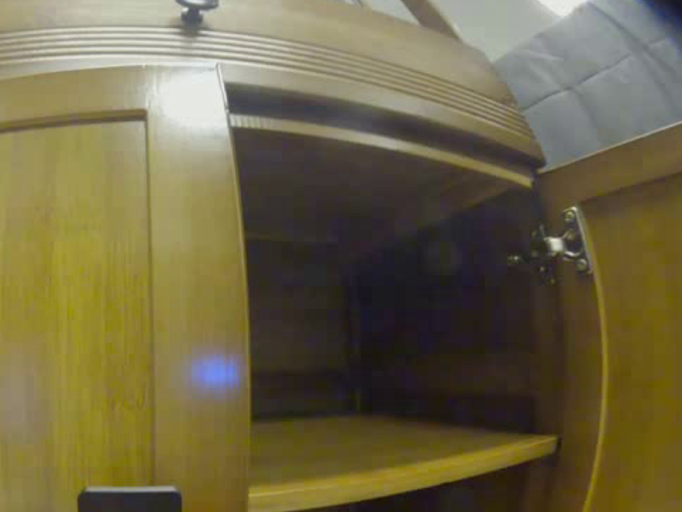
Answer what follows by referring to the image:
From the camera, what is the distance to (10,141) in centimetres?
6.0

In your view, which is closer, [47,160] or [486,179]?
[47,160]

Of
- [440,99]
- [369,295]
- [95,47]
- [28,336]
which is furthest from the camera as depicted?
[369,295]

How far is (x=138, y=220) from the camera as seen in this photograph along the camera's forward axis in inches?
2.58

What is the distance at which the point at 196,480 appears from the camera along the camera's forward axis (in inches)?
2.30

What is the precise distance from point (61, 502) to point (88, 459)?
0.010 meters

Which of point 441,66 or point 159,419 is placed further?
point 441,66

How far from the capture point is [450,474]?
4.15 inches

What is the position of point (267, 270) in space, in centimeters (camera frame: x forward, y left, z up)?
(23.3, 3.8, -0.9)

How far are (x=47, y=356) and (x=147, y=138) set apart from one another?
0.044 m

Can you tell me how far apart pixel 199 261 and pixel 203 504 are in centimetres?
4.4

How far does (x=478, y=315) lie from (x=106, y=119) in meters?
0.148

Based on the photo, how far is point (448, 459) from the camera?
0.363ft

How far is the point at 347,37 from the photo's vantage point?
0.124 m

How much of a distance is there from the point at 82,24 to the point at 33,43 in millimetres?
14

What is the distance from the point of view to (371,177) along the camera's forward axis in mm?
139

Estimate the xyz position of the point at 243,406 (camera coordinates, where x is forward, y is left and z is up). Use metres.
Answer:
(0.064, 0.014, -0.026)

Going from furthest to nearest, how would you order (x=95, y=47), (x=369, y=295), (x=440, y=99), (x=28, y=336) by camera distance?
(x=369, y=295)
(x=440, y=99)
(x=95, y=47)
(x=28, y=336)

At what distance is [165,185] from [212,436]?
0.046 metres

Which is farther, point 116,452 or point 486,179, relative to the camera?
point 486,179

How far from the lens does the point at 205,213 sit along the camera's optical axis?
0.228 ft

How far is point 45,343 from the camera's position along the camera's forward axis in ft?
0.181

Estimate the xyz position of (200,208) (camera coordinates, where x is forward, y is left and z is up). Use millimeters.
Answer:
(69, 22, 9)
